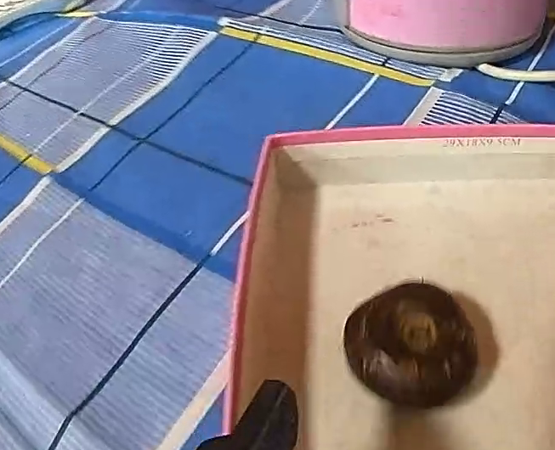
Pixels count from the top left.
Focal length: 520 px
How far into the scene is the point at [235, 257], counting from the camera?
225 mm
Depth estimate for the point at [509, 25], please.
280 mm
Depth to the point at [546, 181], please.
217 mm
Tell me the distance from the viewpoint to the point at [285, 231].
217 mm
